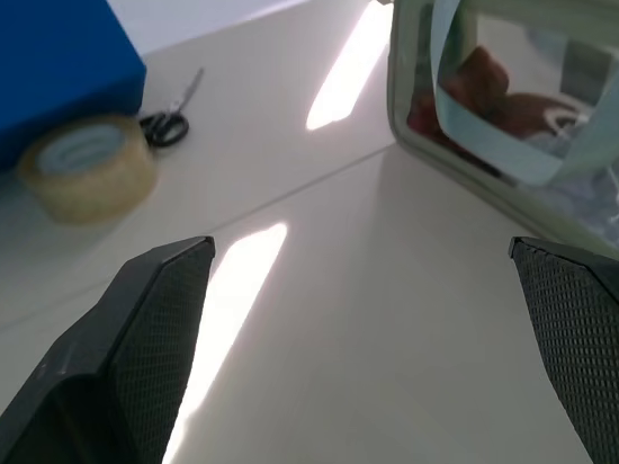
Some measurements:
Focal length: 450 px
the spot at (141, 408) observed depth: 0.066 m
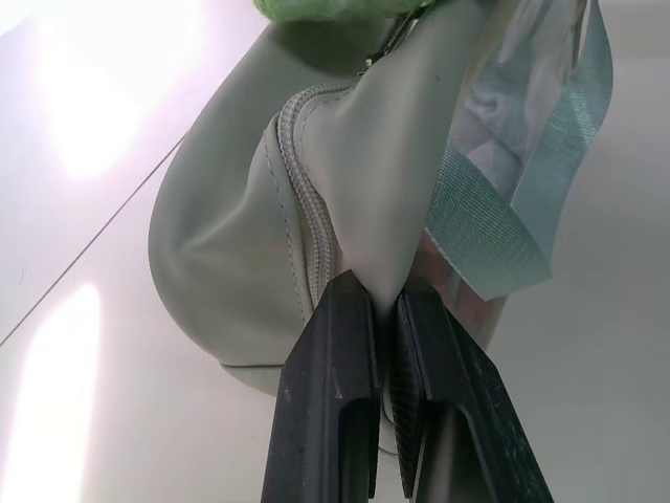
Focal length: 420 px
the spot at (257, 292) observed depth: 0.109 m
